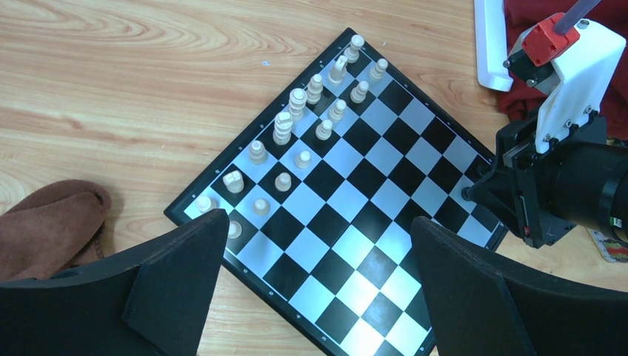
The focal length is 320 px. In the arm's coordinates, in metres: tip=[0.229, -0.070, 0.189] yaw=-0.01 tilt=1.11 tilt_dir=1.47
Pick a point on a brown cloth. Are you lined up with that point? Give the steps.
Brown cloth: at (53, 225)
Where the gripper would land if it went straight down: (291, 239)
Error right in the picture ≈ -0.196 m
Error up in the picture ≈ 0.004 m
Picture right, in the arm's axes = (cos(yaw), sin(yaw)) = (cos(-0.01), sin(-0.01)) = (1.000, -0.010)
Picture up, in the arm's axes = (-sin(yaw), cos(yaw)) = (0.010, 1.000)
Move = error right * picture right + error up * picture up = -0.196 * (1.000, -0.010) + 0.004 * (0.010, 1.000) = (-0.196, 0.006) m
New position = tip + move = (0.229, -0.070) + (-0.196, 0.006) = (0.033, -0.064) m
Distance to move = sqrt((-0.196)^2 + 0.006^2) = 0.196 m
Lined up (within 0.02 m)? 0.196 >= 0.02, so no
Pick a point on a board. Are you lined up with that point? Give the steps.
Board: at (319, 255)
Where the gripper would land if it went straight down: (291, 239)
Error right in the picture ≈ 0.028 m
Error up in the picture ≈ -0.015 m
Picture right, in the arm's axes = (cos(yaw), sin(yaw)) = (cos(-0.01), sin(-0.01)) = (1.000, -0.010)
Picture up, in the arm's axes = (-sin(yaw), cos(yaw)) = (0.010, 1.000)
Move = error right * picture right + error up * picture up = 0.028 * (1.000, -0.010) + (-0.015) * (0.010, 1.000) = (0.028, -0.015) m
New position = tip + move = (0.229, -0.070) + (0.028, -0.015) = (0.257, -0.085) m
Distance to move = sqrt(0.028^2 + (-0.015)^2) = 0.032 m
Lined up (within 0.02 m)? 0.032 >= 0.02, so no
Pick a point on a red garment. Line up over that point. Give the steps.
Red garment: at (515, 99)
Where the gripper would land if it went straight down: (291, 239)
Error right in the picture ≈ 0.253 m
Error up in the picture ≈ 0.164 m
Picture right, in the arm's axes = (cos(yaw), sin(yaw)) = (cos(-0.01), sin(-0.01)) = (1.000, -0.010)
Picture up, in the arm's axes = (-sin(yaw), cos(yaw)) = (0.010, 1.000)
Move = error right * picture right + error up * picture up = 0.253 * (1.000, -0.010) + 0.164 * (0.010, 1.000) = (0.255, 0.161) m
New position = tip + move = (0.229, -0.070) + (0.255, 0.161) = (0.484, 0.091) m
Distance to move = sqrt(0.255^2 + 0.161^2) = 0.302 m
Already lined up (within 0.02 m)? 0.302 >= 0.02, so no
